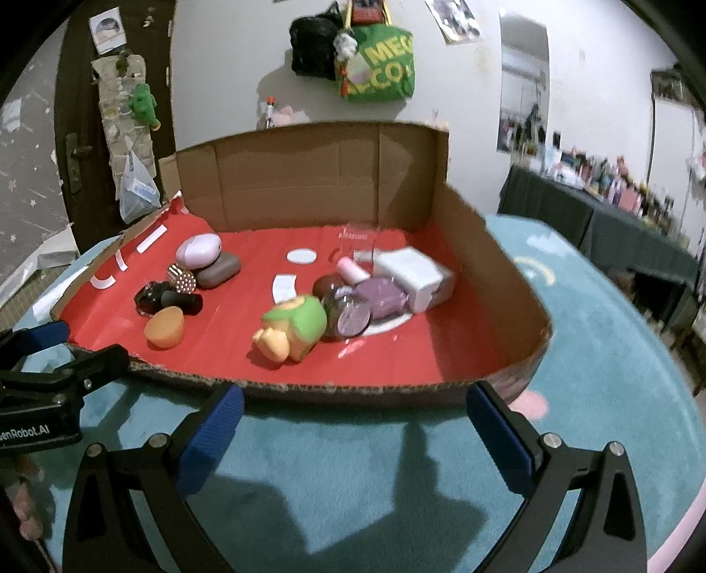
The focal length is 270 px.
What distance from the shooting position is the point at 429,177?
0.958ft

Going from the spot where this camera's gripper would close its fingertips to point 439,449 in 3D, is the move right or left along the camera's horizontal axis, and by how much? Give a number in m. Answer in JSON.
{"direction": "right", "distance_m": 0.045}

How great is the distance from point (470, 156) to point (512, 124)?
0.312m

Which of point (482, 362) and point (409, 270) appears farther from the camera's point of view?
point (409, 270)

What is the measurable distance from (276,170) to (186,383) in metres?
0.272

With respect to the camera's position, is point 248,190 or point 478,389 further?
point 248,190

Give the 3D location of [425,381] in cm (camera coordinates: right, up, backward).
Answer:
(4.4, -4.7, -15.9)

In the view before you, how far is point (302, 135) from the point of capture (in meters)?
0.268

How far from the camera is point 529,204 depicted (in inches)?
37.97

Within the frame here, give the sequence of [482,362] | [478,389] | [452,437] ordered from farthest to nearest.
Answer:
[482,362]
[452,437]
[478,389]

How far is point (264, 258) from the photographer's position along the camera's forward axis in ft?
0.921

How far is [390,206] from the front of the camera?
318 millimetres

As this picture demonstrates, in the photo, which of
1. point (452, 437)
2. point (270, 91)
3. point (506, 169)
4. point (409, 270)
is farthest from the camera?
point (506, 169)

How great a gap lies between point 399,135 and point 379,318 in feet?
0.709

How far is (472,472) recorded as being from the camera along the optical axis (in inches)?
4.42

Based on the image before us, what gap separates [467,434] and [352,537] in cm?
8.3

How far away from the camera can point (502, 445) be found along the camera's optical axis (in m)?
0.072

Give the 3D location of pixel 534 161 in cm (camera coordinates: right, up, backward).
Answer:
(89.1, 71.3, -97.6)

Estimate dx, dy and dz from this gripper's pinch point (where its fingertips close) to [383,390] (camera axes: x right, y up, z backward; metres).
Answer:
(0.011, 0.001, 0.021)

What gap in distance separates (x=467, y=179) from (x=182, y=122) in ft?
5.206

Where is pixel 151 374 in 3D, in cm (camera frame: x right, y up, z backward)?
(-12.3, -4.2, -12.6)

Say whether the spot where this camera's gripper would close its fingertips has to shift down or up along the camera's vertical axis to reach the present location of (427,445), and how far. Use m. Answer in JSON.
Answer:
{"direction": "down", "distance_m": 0.039}

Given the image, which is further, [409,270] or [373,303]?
[409,270]

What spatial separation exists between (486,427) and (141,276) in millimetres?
328

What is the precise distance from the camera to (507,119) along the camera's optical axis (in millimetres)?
936

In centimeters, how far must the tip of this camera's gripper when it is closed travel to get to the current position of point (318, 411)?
3.6

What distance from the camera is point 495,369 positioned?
0.141m
